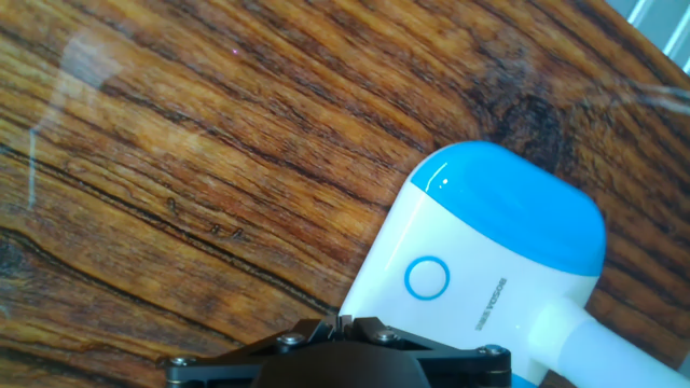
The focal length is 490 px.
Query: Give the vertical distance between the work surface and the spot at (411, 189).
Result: approximately 1.6 cm
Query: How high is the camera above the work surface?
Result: approximately 26.0 cm
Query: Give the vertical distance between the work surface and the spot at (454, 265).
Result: approximately 3.3 cm
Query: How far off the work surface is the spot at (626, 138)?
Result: approximately 0.0 cm
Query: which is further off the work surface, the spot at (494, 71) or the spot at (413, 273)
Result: the spot at (413, 273)
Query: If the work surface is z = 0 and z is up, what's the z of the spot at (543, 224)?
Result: approximately 3.0 cm
